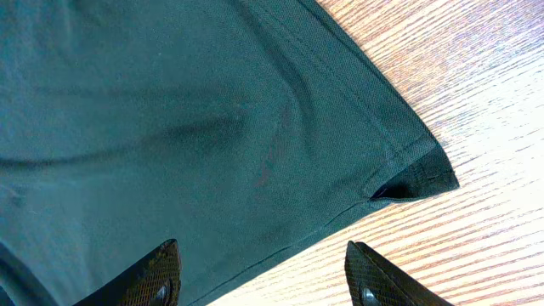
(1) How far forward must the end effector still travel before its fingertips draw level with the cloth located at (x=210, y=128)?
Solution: 11.0 cm
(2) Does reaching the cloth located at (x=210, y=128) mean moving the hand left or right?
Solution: left
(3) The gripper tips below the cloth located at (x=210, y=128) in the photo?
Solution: yes
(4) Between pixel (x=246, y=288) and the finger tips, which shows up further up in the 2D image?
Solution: the finger tips
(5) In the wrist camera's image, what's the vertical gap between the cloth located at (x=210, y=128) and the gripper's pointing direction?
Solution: 0.6 cm up
